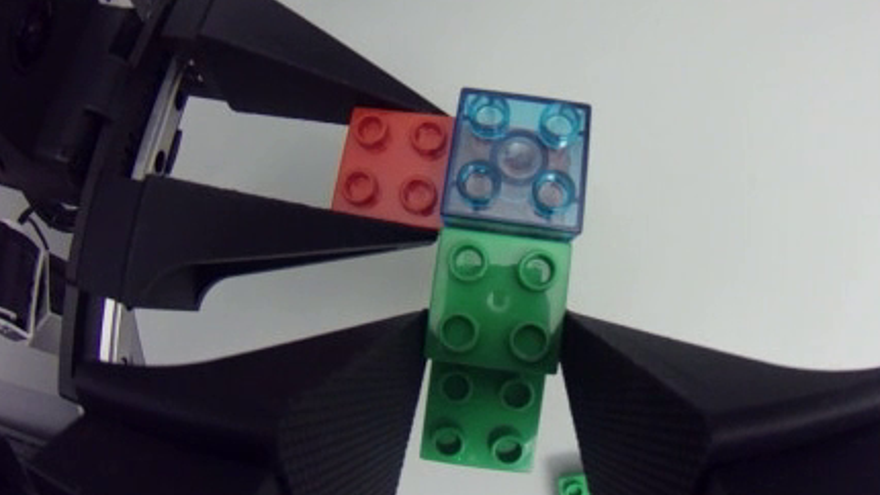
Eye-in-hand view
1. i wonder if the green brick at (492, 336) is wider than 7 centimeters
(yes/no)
No.
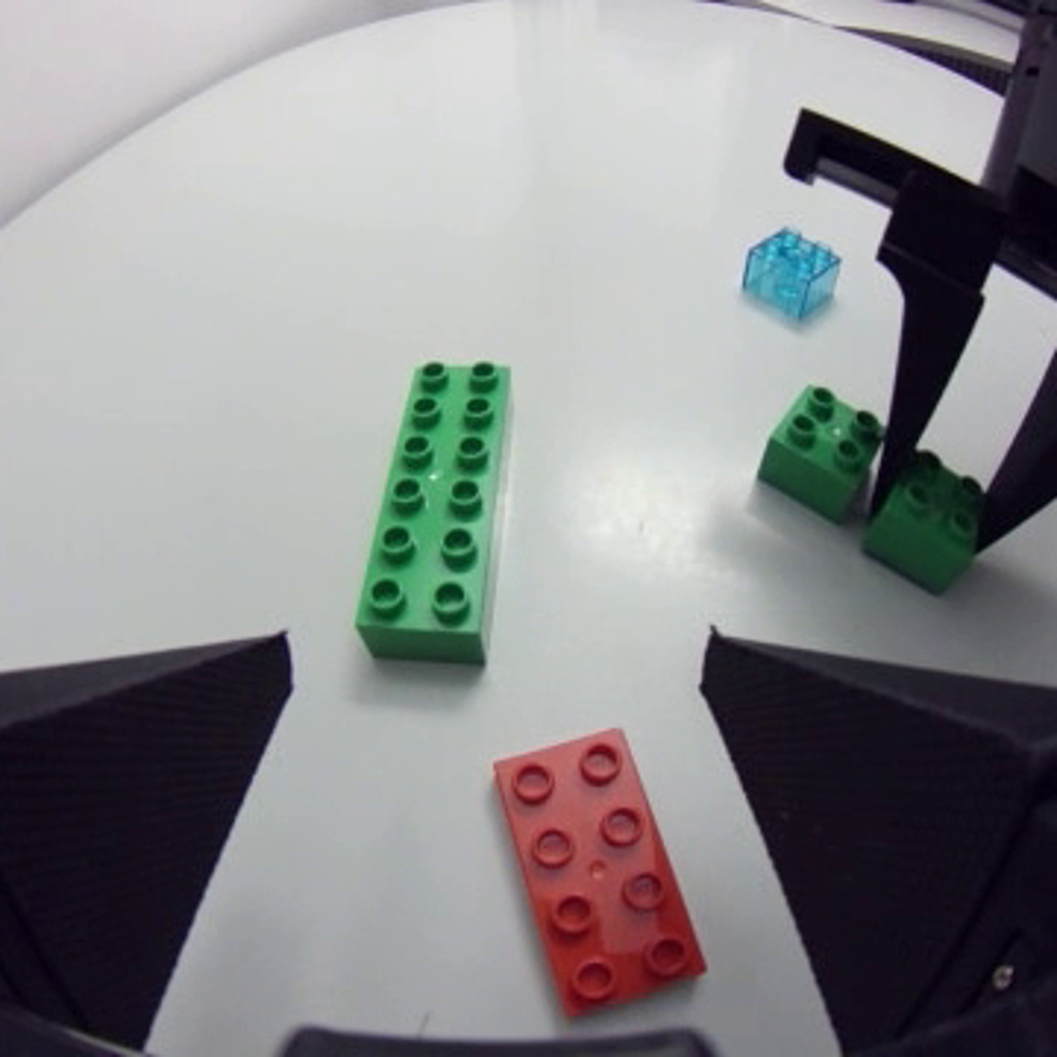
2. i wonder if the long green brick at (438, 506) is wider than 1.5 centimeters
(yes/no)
Yes.
